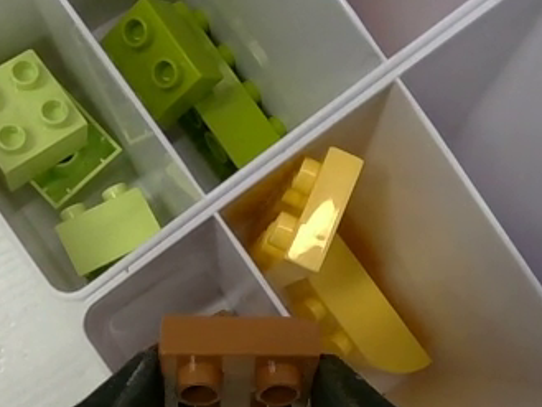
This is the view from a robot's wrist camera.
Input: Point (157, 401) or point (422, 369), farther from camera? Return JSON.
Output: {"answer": "point (422, 369)"}
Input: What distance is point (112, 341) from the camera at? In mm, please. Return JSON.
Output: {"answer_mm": 181}
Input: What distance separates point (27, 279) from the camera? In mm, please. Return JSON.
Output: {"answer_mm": 240}
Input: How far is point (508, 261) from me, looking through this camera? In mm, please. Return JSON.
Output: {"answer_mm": 157}
